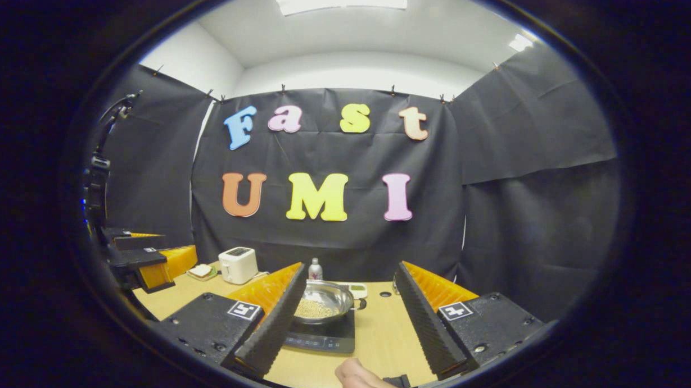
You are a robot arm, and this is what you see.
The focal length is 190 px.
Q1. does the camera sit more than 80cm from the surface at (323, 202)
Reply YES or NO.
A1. YES

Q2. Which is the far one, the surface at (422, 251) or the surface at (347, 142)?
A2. the surface at (347, 142)

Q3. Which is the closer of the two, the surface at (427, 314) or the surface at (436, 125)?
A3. the surface at (427, 314)

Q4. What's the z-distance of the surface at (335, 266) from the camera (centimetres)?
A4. approx. 99.8cm

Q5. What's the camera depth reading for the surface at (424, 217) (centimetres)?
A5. approx. 100.7cm

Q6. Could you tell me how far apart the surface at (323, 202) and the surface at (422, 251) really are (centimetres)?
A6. approx. 68.6cm

